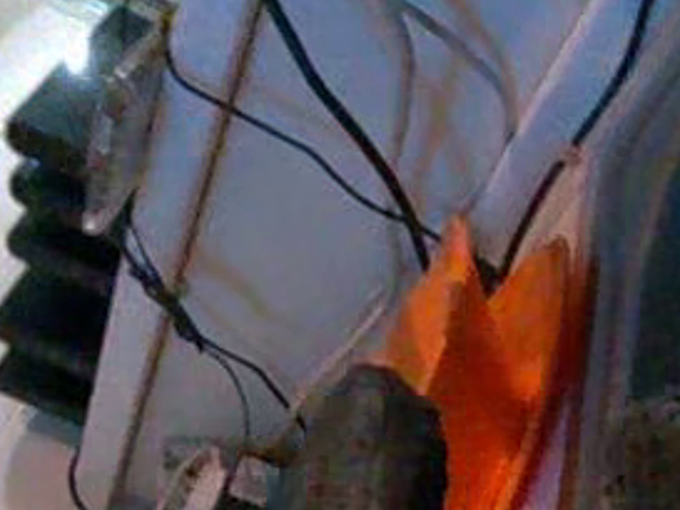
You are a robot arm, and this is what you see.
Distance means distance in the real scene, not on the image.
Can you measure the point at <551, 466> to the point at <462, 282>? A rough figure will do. 81 millimeters
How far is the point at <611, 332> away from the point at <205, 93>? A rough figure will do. 285 millimeters
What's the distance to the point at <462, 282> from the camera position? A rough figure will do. 398 millimeters
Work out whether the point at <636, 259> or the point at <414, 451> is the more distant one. the point at <636, 259>
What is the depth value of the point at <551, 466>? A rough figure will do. 369 millimeters
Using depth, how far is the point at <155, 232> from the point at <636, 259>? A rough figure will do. 354 millimeters
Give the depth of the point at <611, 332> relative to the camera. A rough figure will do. 373 millimeters
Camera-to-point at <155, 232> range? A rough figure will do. 654 millimeters
